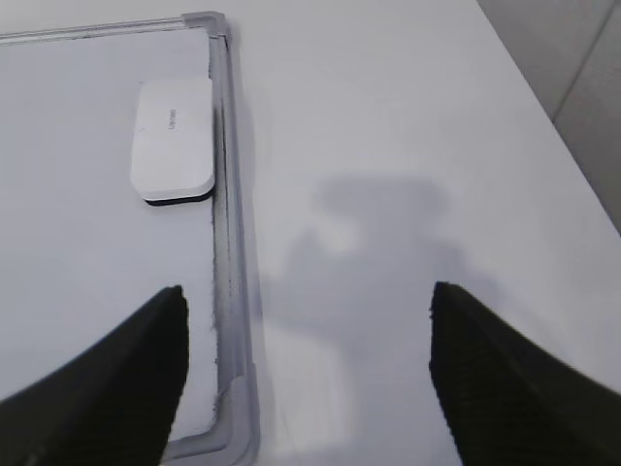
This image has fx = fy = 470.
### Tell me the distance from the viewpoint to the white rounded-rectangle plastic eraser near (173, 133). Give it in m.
around 0.378 m

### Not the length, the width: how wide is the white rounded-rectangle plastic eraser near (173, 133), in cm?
around 6.1 cm

